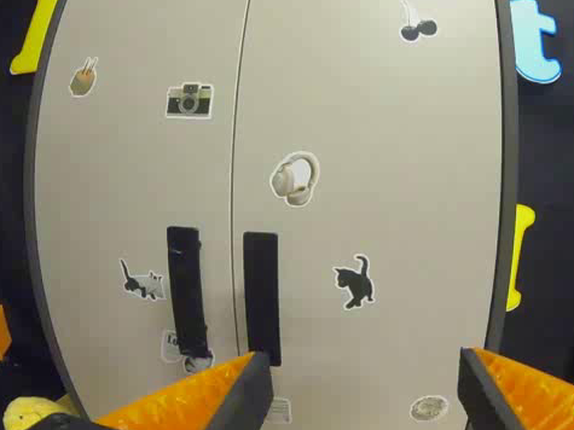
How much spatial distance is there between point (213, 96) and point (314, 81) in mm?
101

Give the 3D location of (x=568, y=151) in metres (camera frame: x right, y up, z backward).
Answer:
(0.486, 0.119, -0.537)

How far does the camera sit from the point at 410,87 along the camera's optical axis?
322mm

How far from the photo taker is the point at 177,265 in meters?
0.377

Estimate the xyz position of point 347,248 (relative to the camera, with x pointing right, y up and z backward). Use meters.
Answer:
(0.055, -0.035, -0.352)

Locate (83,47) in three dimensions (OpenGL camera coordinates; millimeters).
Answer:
(-267, 223, -396)

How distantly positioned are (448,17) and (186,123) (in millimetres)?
284

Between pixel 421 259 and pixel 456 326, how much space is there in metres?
0.092

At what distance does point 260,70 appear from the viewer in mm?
345

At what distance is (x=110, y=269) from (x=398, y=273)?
333 mm

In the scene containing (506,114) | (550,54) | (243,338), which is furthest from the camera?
(550,54)

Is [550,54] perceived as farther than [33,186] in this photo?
Yes

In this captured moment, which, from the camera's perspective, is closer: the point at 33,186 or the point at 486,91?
the point at 486,91

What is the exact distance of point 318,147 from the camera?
34.4 cm

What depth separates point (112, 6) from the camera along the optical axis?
0.383 meters

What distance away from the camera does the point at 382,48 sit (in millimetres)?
322

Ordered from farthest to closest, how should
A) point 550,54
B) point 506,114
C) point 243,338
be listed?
point 550,54, point 243,338, point 506,114

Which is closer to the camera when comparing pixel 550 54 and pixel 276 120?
pixel 276 120

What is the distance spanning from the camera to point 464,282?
1.104ft

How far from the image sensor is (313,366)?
1.243 ft

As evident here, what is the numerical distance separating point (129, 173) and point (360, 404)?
37.6 cm

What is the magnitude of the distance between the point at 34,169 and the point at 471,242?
0.504 metres

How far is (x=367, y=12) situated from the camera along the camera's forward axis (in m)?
0.319
